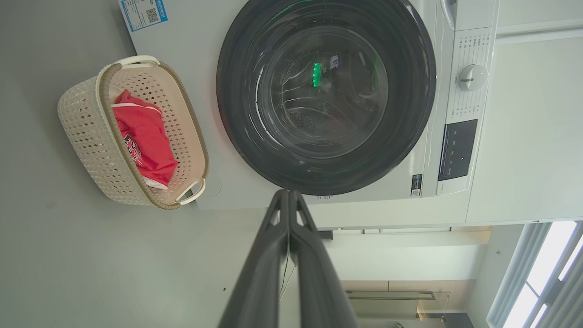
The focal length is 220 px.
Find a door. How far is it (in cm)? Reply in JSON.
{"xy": [325, 97], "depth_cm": 50.7}
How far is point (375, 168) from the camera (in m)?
0.514
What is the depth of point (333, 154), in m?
0.532
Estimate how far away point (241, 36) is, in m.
0.403
